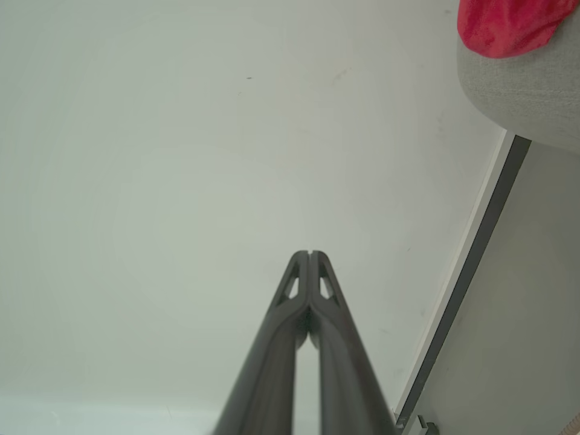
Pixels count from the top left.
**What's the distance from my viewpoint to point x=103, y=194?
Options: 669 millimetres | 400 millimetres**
669 millimetres

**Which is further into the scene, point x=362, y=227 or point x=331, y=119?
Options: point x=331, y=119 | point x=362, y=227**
point x=362, y=227

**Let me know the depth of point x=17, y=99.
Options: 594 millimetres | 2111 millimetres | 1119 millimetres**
594 millimetres

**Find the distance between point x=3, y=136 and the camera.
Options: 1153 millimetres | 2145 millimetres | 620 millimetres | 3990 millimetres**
620 millimetres

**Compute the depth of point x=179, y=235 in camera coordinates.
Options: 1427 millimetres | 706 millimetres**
706 millimetres

